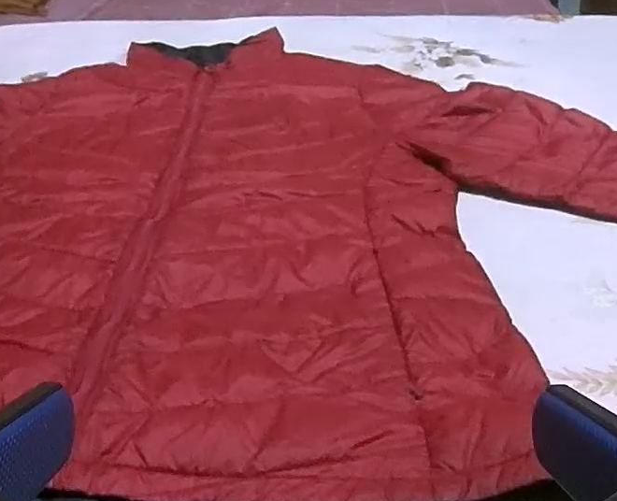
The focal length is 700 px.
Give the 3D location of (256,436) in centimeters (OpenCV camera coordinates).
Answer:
(-2.5, 9.0, 33.1)

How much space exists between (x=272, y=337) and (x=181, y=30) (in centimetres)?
67.0

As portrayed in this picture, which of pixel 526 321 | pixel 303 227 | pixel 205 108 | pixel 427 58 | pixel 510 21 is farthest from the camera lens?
pixel 510 21

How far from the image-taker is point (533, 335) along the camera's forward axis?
0.412 m

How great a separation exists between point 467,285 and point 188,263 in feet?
0.597

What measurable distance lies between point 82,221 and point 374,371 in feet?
0.826

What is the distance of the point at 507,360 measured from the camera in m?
0.374

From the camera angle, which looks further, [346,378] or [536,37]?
[536,37]

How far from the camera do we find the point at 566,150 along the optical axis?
59.1 centimetres

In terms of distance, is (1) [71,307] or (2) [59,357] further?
(1) [71,307]

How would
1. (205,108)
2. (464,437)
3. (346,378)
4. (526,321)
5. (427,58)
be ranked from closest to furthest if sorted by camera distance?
(464,437) → (346,378) → (526,321) → (205,108) → (427,58)

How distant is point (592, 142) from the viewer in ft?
1.963

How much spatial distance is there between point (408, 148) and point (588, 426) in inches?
20.18

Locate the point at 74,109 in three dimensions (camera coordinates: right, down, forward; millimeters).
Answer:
(-243, -145, 686)

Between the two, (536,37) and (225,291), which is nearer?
(225,291)

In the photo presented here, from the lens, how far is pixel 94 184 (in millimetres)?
549

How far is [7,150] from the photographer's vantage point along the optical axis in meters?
0.620

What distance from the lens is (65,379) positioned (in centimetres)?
36.2

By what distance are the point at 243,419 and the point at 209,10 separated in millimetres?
1772

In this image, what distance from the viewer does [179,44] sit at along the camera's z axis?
0.896 metres

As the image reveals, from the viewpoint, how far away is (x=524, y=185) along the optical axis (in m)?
0.546

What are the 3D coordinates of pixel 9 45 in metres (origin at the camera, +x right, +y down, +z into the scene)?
(-0.433, -0.294, 0.915)

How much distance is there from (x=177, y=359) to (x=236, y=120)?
33.1 centimetres
